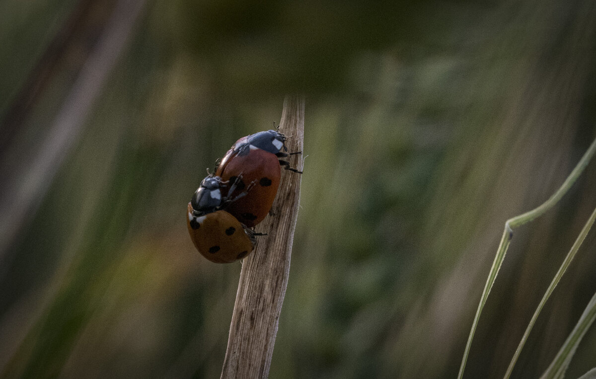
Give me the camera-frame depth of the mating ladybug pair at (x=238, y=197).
0.046 m or so.
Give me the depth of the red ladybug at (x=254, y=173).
0.045 m or so.
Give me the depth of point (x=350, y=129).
0.045 m or so.
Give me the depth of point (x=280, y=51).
0.017 m or so.
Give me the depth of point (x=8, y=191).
0.025 m or so.
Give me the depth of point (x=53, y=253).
0.037 m or so.
